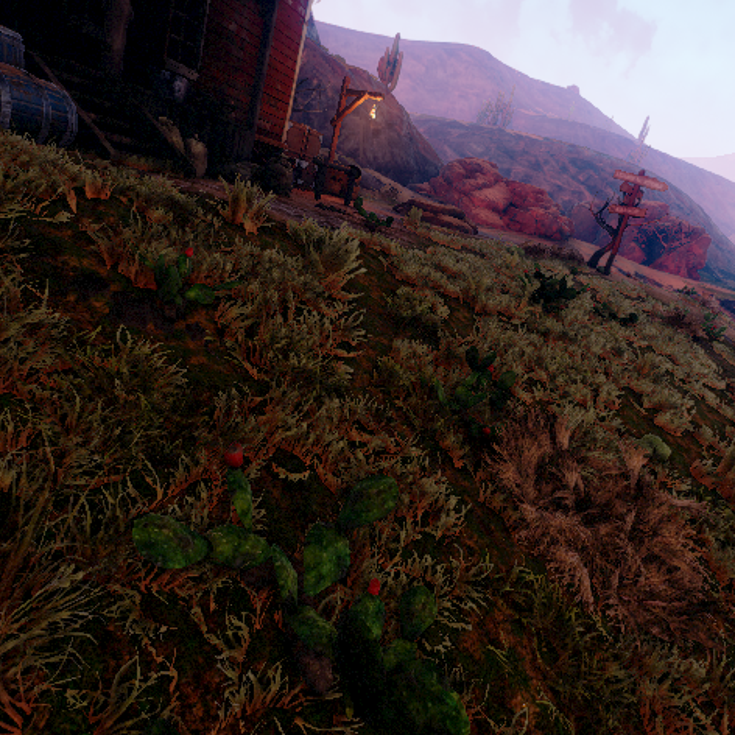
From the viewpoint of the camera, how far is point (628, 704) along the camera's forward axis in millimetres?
1990

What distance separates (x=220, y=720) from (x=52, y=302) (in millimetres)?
1803

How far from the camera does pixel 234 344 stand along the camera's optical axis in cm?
259

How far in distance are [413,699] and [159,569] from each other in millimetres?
883

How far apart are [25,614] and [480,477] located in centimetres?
208

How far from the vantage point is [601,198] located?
182 feet

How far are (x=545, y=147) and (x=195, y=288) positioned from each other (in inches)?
2630

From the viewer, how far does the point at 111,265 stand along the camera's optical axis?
9.05 ft

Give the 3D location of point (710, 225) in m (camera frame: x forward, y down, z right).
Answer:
(59.81, -18.75, 45.19)

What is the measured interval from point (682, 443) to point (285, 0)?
13112 millimetres

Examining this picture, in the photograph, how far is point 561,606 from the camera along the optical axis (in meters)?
2.26

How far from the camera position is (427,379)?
319 centimetres

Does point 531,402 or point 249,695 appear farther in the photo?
point 531,402

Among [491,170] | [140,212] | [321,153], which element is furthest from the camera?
[491,170]

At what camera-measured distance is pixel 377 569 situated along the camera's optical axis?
189 cm

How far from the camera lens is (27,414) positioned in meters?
1.82

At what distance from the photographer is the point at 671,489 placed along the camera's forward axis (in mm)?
3609

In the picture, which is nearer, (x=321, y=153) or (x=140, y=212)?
(x=140, y=212)

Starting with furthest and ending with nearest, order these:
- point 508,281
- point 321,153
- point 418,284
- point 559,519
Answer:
1. point 321,153
2. point 508,281
3. point 418,284
4. point 559,519

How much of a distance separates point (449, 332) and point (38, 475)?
132 inches

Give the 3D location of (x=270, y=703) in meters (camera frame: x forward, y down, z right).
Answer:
(1.50, 0.92, -0.26)

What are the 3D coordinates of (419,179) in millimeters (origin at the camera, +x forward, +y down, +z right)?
(34947, -13689, 3876)
